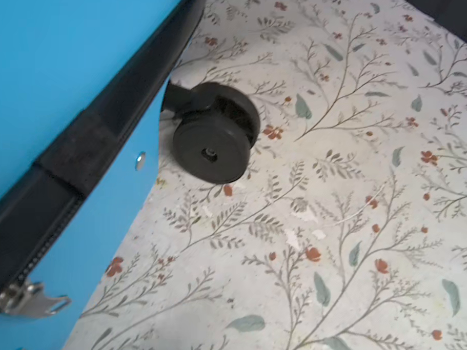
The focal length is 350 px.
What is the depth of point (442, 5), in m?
0.543
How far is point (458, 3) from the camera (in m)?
0.528
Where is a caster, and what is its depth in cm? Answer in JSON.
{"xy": [216, 136], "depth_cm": 24.0}
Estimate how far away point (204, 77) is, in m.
0.334
